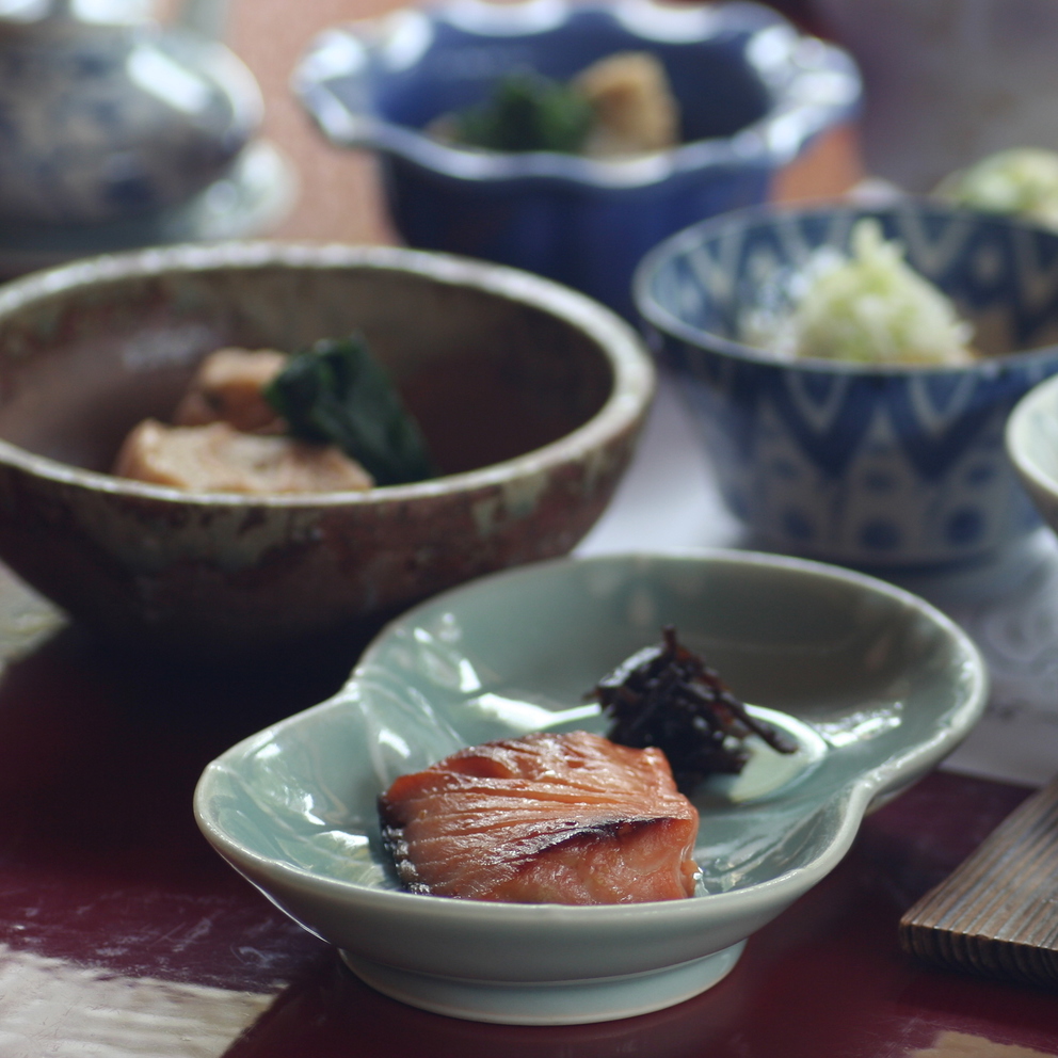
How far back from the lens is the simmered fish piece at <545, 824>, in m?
Approx. 0.341 meters
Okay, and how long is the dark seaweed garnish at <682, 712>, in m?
Approx. 0.036 meters
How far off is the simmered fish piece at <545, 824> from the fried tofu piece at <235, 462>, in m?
Approx. 0.129 meters
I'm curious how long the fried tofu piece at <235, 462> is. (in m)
Approx. 0.052 meters
